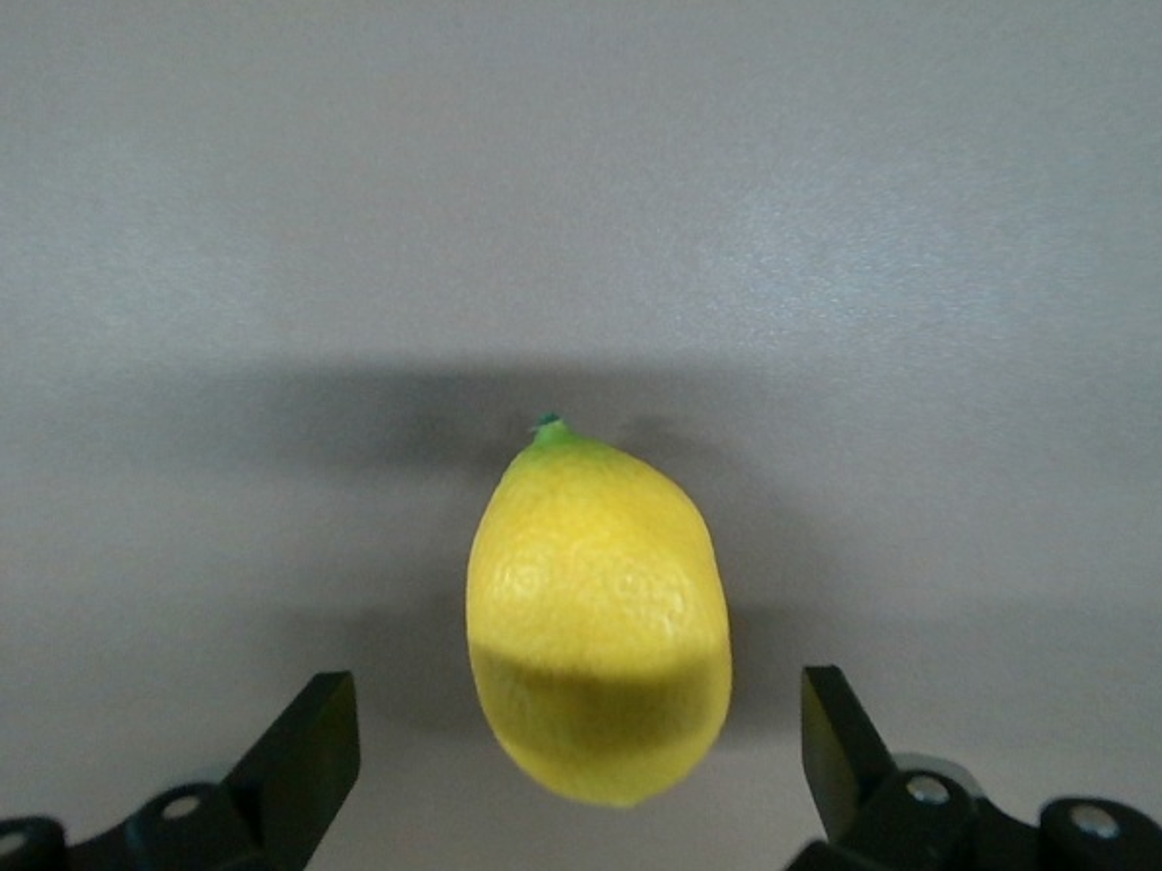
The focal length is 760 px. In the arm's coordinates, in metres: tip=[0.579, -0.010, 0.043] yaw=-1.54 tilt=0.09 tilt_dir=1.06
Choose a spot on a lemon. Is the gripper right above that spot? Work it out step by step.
Lemon: pixel (595, 615)
Spot straight below the gripper: (580, 680)
Error right in the picture ≈ 0.005 m
Error up in the picture ≈ 0.019 m
Picture right, in the arm's axes = (cos(yaw), sin(yaw)) = (cos(-1.54), sin(-1.54)) = (0.031, -1.000)
Picture up, in the arm's axes = (-sin(yaw), cos(yaw)) = (1.000, 0.031)
Move = error right * picture right + error up * picture up = 0.005 * (0.031, -1.000) + 0.019 * (1.000, 0.031) = (0.019, -0.004) m
New position = tip + move = (0.579, -0.010) + (0.019, -0.004) = (0.598, -0.014) m
Distance to move = sqrt(0.019^2 + (-0.004)^2) = 0.019 m
Lined up (within 0.02 m)? 0.019 < 0.02, so yes
